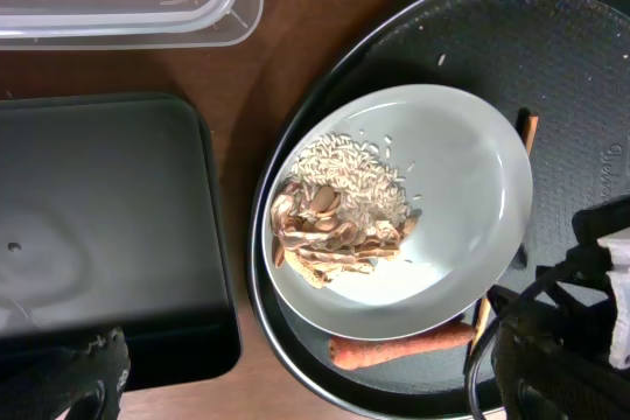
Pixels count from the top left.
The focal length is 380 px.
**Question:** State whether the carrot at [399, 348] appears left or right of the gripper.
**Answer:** right

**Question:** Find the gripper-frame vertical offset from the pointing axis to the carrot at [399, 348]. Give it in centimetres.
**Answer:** 15.5 centimetres down

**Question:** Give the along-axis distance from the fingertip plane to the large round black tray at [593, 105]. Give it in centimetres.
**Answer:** 19.4 centimetres

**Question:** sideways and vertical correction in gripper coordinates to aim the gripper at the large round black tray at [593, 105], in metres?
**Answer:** 0.192 metres to the right; 0.023 metres up

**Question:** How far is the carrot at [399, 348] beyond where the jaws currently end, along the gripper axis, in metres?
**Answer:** 0.148 metres

